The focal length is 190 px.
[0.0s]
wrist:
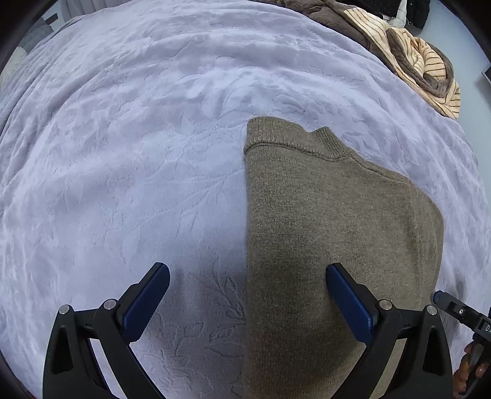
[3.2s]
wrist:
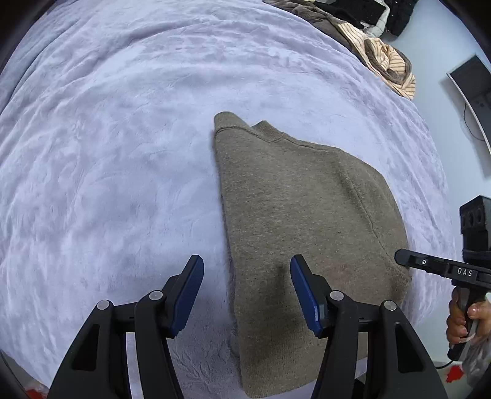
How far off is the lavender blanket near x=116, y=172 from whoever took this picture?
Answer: 177 mm
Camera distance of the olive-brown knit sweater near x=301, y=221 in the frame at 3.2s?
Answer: 165 mm
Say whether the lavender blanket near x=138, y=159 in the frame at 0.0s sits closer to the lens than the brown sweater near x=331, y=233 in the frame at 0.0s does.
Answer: nope
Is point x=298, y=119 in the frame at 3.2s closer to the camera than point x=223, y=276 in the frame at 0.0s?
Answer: nope
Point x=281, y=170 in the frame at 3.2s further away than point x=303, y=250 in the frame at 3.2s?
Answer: yep
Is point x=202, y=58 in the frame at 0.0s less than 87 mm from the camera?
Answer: nope
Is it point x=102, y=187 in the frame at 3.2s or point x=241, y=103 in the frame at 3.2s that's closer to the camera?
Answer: point x=102, y=187 in the frame at 3.2s
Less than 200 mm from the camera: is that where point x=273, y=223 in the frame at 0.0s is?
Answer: yep
